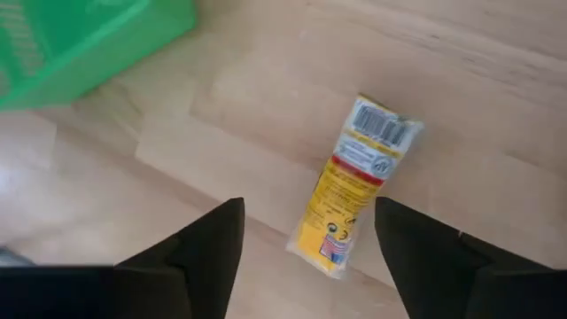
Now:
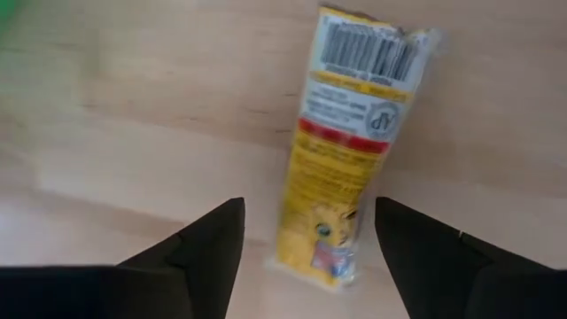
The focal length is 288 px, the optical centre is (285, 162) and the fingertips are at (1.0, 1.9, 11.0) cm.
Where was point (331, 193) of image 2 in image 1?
[342, 204]
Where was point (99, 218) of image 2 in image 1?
[170, 189]
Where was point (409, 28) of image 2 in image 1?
[406, 118]
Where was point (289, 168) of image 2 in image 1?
[318, 183]
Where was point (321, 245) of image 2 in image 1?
[328, 238]
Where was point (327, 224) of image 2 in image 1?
[335, 224]
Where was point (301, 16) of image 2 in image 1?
[346, 92]
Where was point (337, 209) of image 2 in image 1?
[344, 215]
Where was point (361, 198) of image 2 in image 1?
[361, 211]
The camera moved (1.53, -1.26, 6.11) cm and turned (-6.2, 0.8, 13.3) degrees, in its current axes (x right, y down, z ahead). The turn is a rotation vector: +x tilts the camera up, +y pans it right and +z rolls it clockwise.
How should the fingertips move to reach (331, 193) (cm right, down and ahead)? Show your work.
Same point in image 1: (342, 204)
Lens distortion: small
With the camera's turn undone = (342, 204) rotated by (6.2, -0.8, -13.3) degrees = (342, 159)
Shift in y = 159 - 193 = -34 px
Pixels from centre = 159 - 162 = -3 px
Depth = (focal length · move down - pixels from centre · move ahead) / shift = (288 · (-1.26) - (-3) · 6.11) / (-34) = (-362.88 - (-18.33)) / (-34) = -344.55 / (-34) = 10.1 cm
Right of the camera = (x - centre x) · depth / focal length = (331 - 285) · 10.1 / 288 = 1.6 cm
Down from the camera = (y - centre y) · depth / focal length = (193 - 162) · 10.1 / 288 = 1.1 cm
Offset = (right, down, depth) - fingertips = (1.6, 1.1, 10.1) - (1.0, 1.9, 11.0) = (0.6, -0.8, -0.9) cm
Between the fingers? maybe
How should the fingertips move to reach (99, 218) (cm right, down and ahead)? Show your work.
Same point in image 1: (170, 189)
Lens distortion: small
With the camera's turn undone = (170, 189) rotated by (6.2, -0.8, -13.3) degrees = (172, 184)
Shift in x = 172 - 99 = 73 px
Pixels from centre = 172 - 285 = -113 px
Depth = (focal length · move right - pixels from centre · move ahead) / shift = (288 · 1.53 - (-113) · 6.11) / 73 = (440.64 - (-690.43)) / 73 = 1131.07 / 73 = 15.5 cm
Right of the camera ≈ -10.2 cm
Down from the camera ≈ 3.1 cm
Offset = (right, down, depth) - fingertips = (-10.2, 3.1, 15.5) - (1.0, 1.9, 11.0) = (-11.2, 1.2, 4.5) cm
Between the fingers? no
